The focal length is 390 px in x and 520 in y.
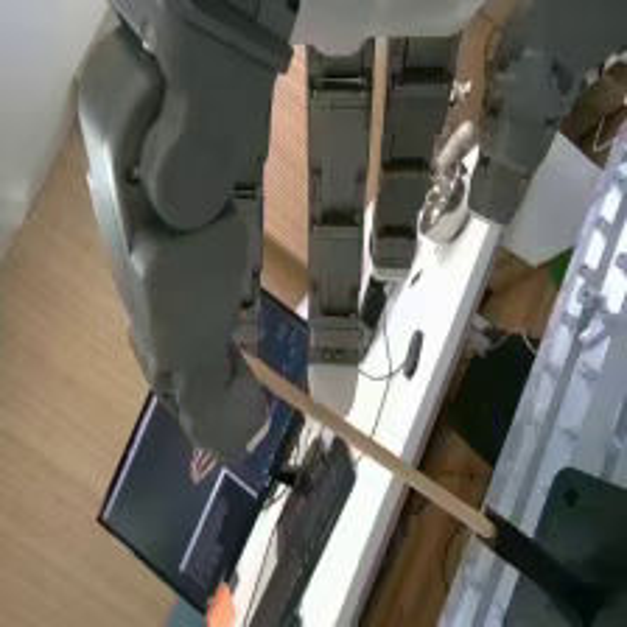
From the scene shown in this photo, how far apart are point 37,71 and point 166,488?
88.94 inches

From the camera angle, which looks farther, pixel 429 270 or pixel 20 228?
pixel 20 228

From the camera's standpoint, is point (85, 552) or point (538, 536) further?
point (85, 552)

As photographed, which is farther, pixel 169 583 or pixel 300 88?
pixel 300 88

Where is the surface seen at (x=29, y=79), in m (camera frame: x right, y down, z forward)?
(-1.630, -0.990, 2.153)

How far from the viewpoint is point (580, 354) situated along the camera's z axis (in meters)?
0.207

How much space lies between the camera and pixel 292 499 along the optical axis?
0.893m

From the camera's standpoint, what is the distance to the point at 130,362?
2496mm

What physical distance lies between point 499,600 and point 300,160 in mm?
2458

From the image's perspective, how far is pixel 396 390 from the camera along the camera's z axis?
2.023ft

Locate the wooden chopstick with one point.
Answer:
(412, 477)

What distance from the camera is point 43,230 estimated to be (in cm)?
246.3

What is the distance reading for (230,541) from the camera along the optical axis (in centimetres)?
84.6

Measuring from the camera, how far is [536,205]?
58.2 cm

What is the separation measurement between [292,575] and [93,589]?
2.397 metres

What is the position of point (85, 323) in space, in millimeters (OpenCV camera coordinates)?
(-1507, 55, 2472)

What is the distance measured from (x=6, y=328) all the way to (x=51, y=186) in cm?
74.2

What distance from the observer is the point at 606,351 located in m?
0.195
